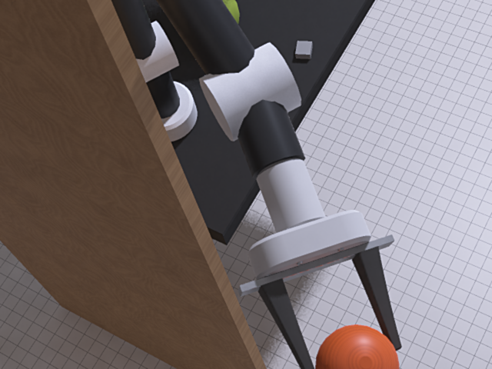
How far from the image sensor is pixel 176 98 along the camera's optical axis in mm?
1099

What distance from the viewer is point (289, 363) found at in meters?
1.788

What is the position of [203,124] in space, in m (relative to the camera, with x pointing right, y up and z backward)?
(-0.056, 0.079, -1.138)

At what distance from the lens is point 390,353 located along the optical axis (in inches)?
25.16

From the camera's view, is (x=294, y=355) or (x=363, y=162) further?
(x=363, y=162)

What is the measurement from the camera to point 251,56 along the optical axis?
0.704 m

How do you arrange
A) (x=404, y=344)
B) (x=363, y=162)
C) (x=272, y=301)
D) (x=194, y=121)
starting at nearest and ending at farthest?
(x=272, y=301) → (x=194, y=121) → (x=404, y=344) → (x=363, y=162)

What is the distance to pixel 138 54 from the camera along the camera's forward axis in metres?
0.994

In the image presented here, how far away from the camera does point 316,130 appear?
2.046 metres

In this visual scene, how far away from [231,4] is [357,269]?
56.1 centimetres

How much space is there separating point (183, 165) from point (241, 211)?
3.93 inches

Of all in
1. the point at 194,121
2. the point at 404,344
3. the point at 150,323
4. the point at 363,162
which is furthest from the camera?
the point at 363,162

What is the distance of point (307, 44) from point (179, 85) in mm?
182

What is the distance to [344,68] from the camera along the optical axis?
211.9 centimetres

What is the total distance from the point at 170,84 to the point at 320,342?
2.929ft

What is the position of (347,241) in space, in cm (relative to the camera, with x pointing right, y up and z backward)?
(7.8, -4.4, -66.2)

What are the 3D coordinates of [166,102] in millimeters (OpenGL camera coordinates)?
(-99, 102, -1083)

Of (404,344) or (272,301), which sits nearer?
(272,301)

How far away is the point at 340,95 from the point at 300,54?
937mm

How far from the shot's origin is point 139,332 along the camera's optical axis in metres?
1.675

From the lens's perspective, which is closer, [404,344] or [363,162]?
[404,344]

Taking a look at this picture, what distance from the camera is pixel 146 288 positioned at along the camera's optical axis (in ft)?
4.292

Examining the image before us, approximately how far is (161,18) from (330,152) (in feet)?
2.804
